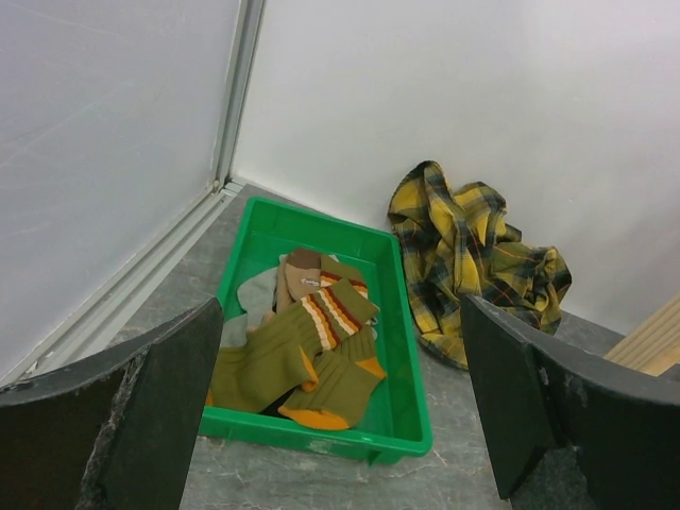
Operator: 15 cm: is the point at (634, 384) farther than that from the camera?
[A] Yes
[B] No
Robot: [B]
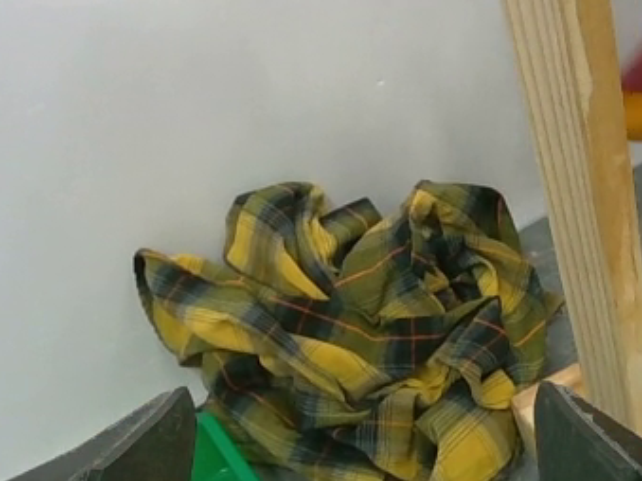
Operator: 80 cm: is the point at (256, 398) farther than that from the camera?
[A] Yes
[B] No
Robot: [B]
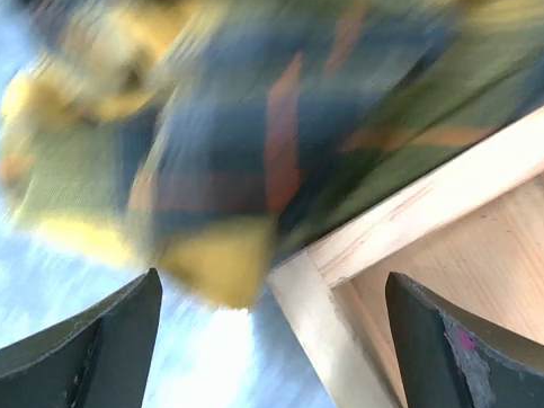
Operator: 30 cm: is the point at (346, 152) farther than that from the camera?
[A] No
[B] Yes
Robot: [A]
